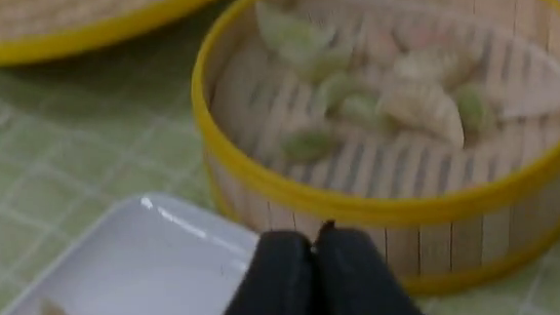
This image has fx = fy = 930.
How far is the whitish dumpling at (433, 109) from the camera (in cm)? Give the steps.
Real size ≈ 5.1 cm
Edge pixels: (387, 90), (460, 121)
Size in the image = √((460 − 387)² + (121 − 90)²) = 79 px
Depth = focal length × real size / size in the image = 930 × 5.1 / 79 = 60.0 cm
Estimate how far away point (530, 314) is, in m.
0.52
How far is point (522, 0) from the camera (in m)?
0.66
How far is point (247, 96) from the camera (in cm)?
63.2
